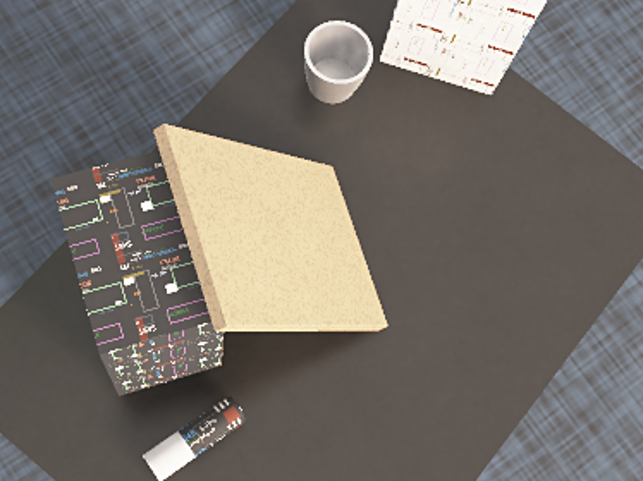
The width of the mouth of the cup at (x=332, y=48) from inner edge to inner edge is 0.044 m.
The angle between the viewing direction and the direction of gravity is 18 deg.
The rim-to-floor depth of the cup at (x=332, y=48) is 0.043 m.
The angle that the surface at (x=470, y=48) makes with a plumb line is 0 deg.
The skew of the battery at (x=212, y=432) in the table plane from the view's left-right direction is 36 deg.
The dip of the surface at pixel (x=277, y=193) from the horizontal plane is 52 deg.
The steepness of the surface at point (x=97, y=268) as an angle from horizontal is 0 deg.
